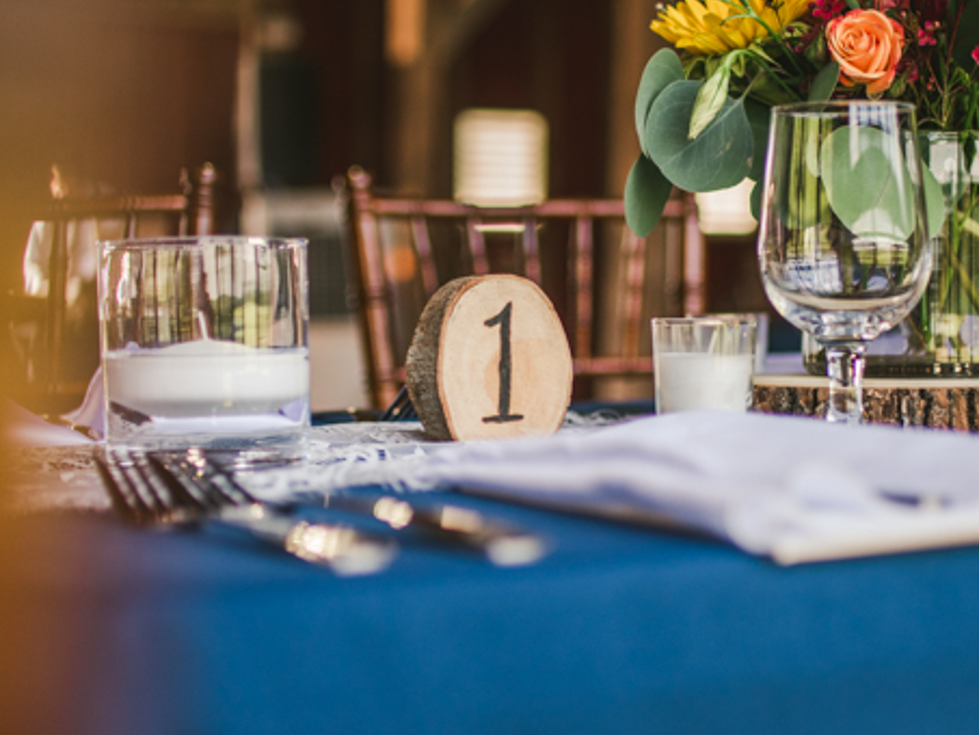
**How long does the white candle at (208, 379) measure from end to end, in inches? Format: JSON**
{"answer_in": 3.5}

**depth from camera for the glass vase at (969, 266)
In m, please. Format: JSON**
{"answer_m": 1.157}

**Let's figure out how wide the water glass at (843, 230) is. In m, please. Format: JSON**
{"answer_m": 0.076}

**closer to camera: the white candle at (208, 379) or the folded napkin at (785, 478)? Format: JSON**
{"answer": "folded napkin"}

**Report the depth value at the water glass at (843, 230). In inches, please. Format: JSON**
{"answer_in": 38.3}

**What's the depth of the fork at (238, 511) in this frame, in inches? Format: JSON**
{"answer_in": 30.7}

